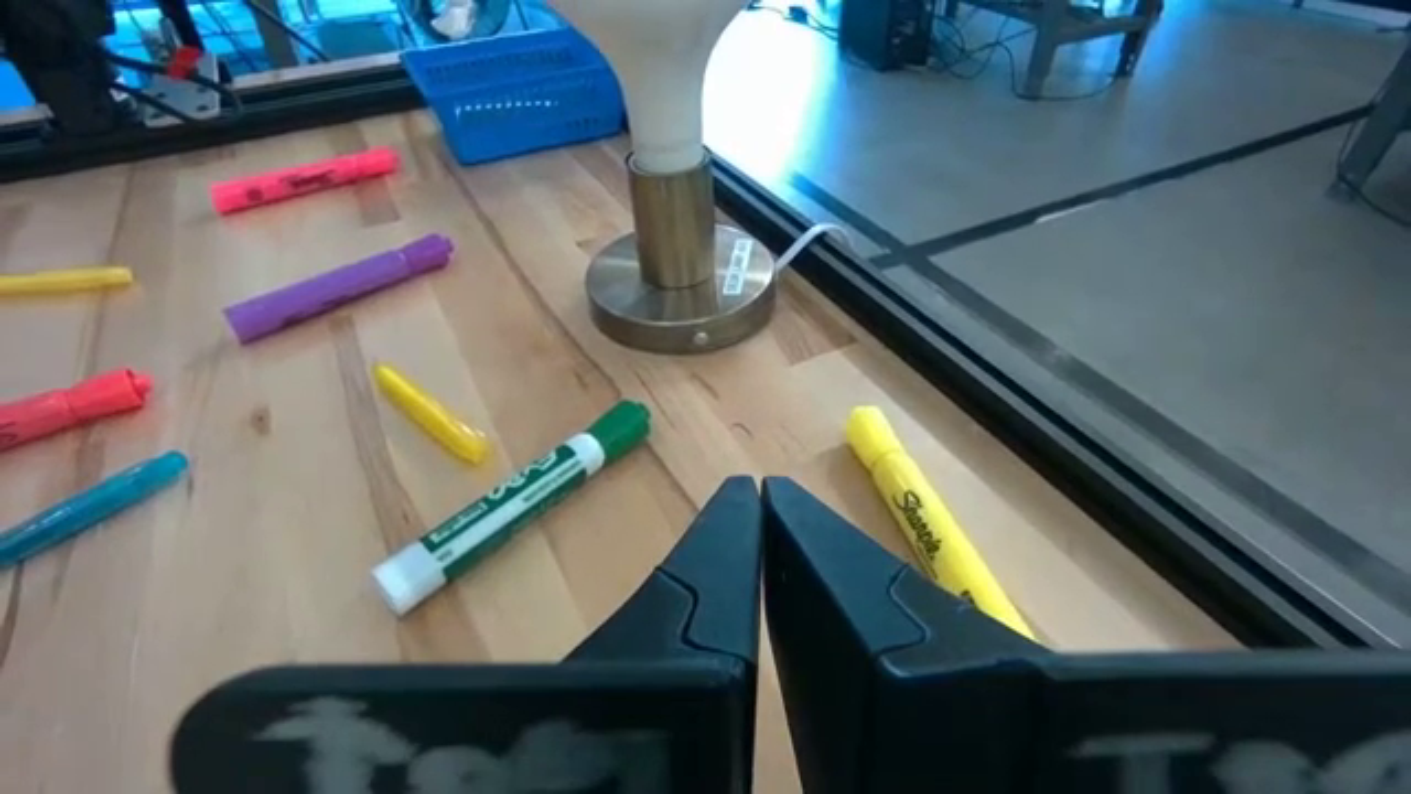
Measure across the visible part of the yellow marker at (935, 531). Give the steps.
Real span ≈ 1.9 cm
Opposite edges: (911, 548), (955, 518)
Span in the image = √((955 - 911)² + (548 - 518)²) = 53 px
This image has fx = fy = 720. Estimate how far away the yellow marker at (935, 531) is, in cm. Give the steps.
Distance = focal length × real span / span in the image = 720 × 1.9 / 53 = 25.8 cm
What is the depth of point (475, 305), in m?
0.39
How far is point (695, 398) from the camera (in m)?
0.33
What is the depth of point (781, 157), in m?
2.61
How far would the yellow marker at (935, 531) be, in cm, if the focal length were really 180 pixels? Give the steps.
Distance = focal length × real span / span in the image = 180 × 1.9 / 53 = 6.5 cm
